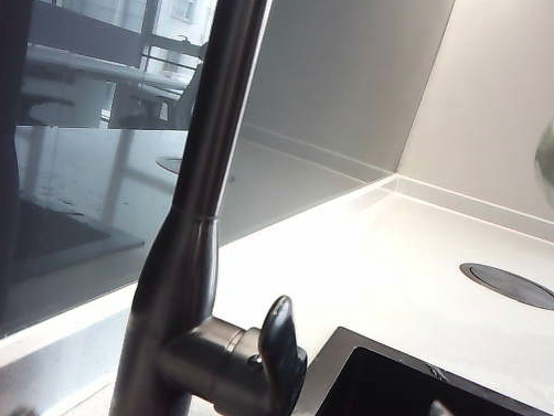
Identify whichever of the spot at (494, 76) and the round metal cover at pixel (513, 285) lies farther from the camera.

the spot at (494, 76)

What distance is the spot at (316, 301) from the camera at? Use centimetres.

54.1 centimeters

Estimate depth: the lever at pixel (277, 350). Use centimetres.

17.7 centimeters

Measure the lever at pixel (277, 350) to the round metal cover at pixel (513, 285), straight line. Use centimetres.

73.4 centimeters

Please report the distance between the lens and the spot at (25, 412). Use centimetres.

26.2 centimeters

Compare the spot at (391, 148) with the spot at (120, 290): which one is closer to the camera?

the spot at (120, 290)

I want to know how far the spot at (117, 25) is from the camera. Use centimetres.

27.4 centimeters

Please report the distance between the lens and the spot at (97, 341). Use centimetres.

30.2 centimeters

